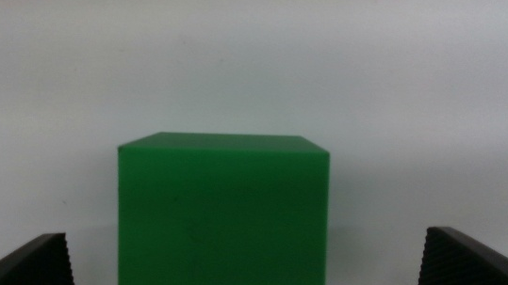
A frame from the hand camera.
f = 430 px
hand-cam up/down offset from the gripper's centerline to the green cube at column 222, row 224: Up by 0.014 m.
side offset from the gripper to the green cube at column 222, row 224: Left by 0.009 m.
